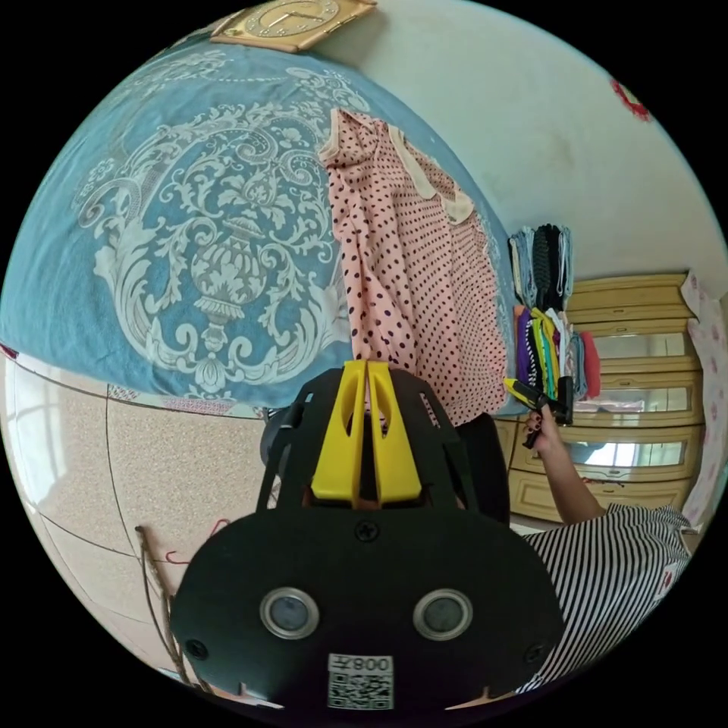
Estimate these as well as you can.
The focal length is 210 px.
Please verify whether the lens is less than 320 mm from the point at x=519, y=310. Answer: No
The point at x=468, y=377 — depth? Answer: About 388 mm
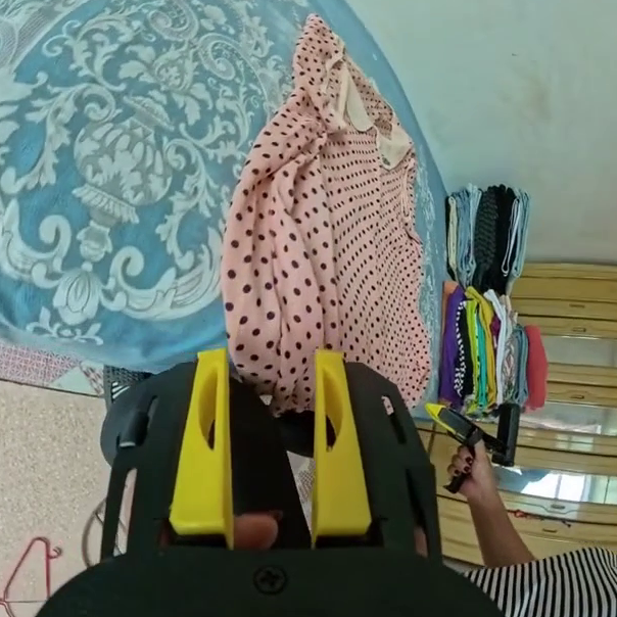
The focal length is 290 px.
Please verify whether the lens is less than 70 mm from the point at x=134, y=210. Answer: No
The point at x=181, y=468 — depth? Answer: About 62 mm
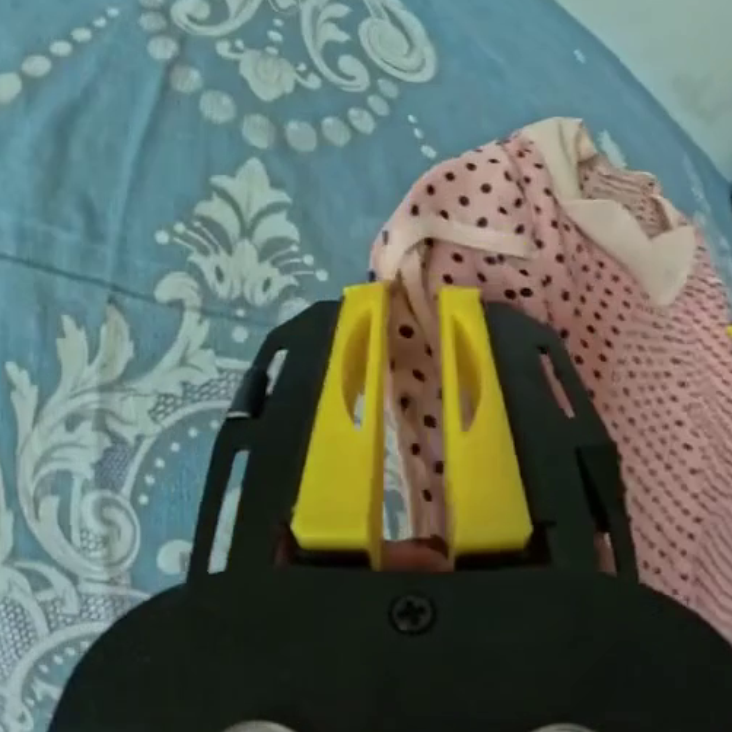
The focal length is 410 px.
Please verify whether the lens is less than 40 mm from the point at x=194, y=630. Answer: No
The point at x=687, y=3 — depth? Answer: About 321 mm
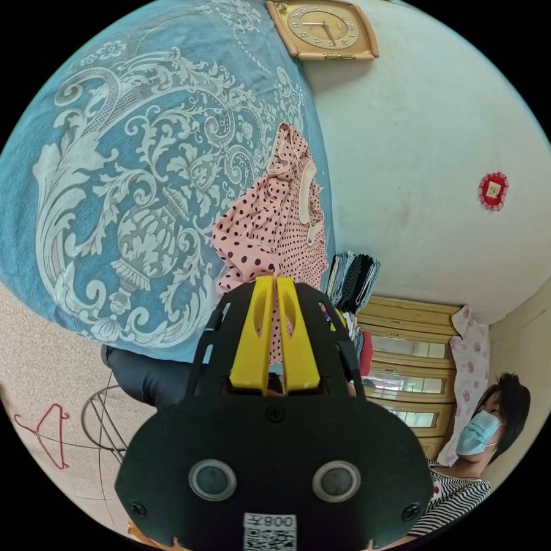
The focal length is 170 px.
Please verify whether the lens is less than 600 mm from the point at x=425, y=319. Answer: No
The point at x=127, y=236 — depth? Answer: About 106 mm
